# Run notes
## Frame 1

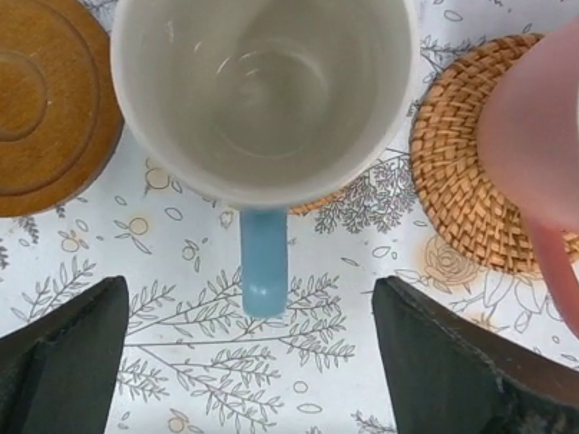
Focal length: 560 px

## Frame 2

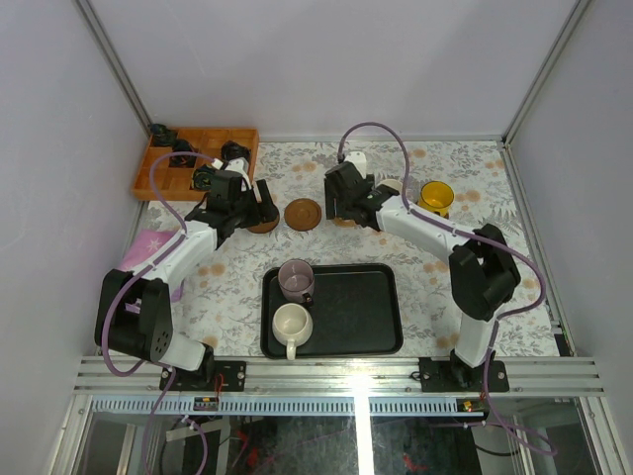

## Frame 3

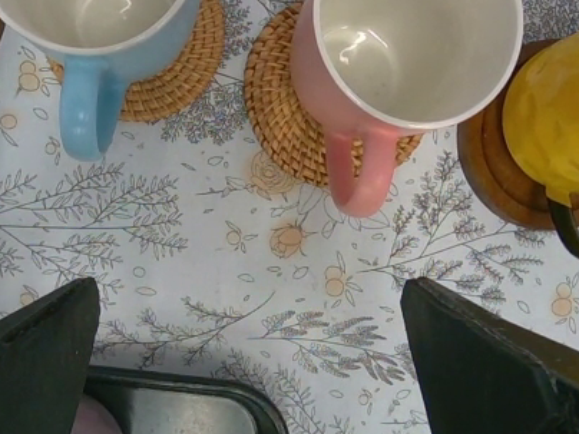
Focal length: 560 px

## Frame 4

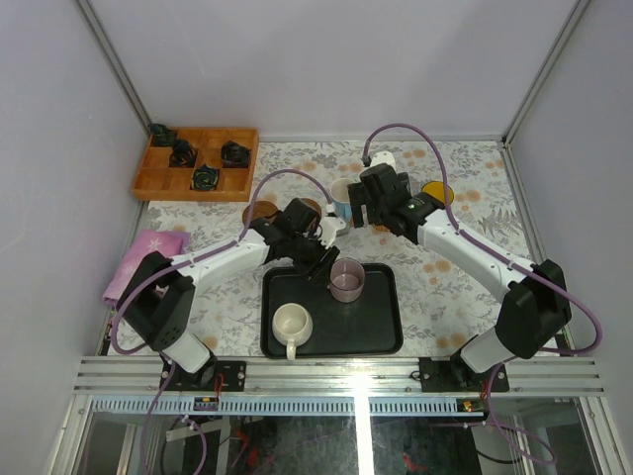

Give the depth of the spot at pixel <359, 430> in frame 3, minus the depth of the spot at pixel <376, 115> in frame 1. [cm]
16
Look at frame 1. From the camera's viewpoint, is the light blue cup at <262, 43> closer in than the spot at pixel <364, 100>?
no
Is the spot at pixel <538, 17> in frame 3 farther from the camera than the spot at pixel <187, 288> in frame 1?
yes
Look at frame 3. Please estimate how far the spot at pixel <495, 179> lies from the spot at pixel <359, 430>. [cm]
16
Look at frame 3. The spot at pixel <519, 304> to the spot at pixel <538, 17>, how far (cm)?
17
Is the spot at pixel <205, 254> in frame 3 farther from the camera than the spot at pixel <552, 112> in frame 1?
yes
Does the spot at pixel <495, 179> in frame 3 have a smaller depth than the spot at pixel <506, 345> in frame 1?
no
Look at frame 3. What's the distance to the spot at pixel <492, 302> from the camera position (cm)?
34
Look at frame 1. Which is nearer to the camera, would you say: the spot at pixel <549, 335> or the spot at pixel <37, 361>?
spot at pixel <37, 361>
